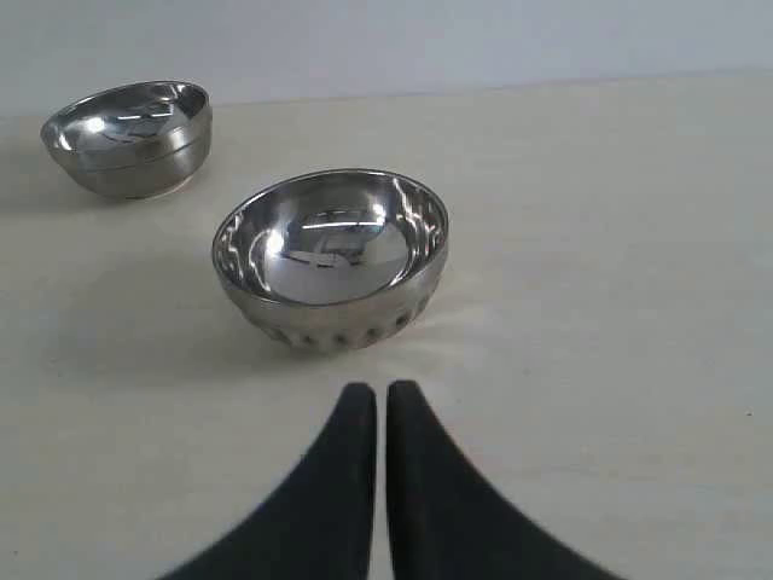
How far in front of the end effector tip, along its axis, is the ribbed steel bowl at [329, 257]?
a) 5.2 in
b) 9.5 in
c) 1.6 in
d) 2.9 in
b
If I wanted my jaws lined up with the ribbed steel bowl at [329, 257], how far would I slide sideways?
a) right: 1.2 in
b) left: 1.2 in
b
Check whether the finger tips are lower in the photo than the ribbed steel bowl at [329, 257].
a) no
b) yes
b
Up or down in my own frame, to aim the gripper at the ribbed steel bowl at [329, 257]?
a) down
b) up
a
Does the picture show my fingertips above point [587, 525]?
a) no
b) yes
b
